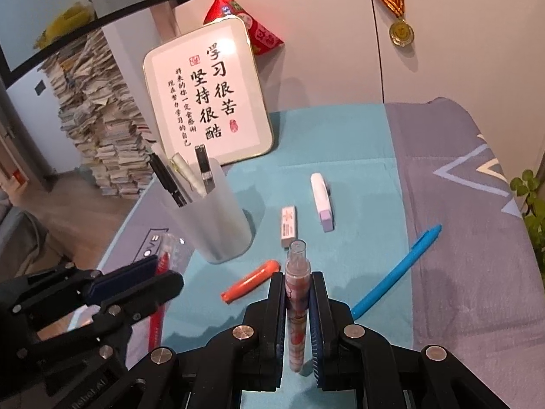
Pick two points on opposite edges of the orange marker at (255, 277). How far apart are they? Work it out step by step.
True span ~ 7.0 cm
Endpoints: (222, 301), (278, 262)
Apparent span = sqrt((278 - 222)**2 + (301 - 262)**2) = 68 px
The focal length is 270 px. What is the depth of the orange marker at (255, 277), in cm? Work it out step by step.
Depth = focal length * true span / apparent span = 270 * 7.0 / 68 = 27.8 cm
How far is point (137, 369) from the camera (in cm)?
5.5
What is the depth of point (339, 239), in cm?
28.2
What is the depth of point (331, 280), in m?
0.251
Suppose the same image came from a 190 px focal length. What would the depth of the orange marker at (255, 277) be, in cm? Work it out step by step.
Depth = focal length * true span / apparent span = 190 * 7.0 / 68 = 19.6 cm
